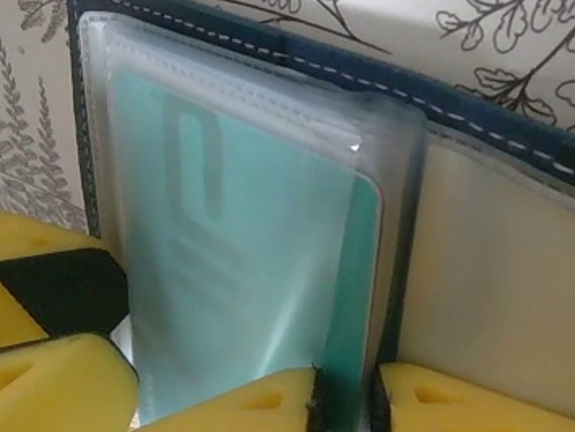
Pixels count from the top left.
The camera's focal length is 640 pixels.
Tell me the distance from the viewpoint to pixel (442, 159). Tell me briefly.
Pixel (442, 159) sits 7.8 centimeters from the camera.
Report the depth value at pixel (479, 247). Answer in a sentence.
As far as I can tell, pixel (479, 247) is 7.9 centimeters from the camera.
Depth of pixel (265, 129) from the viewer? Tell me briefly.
Pixel (265, 129) lies at roughly 8.4 centimeters from the camera.
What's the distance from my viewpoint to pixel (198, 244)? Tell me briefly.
The z-distance from the camera to pixel (198, 244) is 10.5 centimeters.
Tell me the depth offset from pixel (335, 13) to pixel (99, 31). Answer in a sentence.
Behind pixel (335, 13), at a greater camera distance, sits pixel (99, 31), by 2.6 centimeters.
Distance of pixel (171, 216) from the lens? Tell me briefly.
Along the camera's viewing axis, pixel (171, 216) is 10.9 centimeters out.
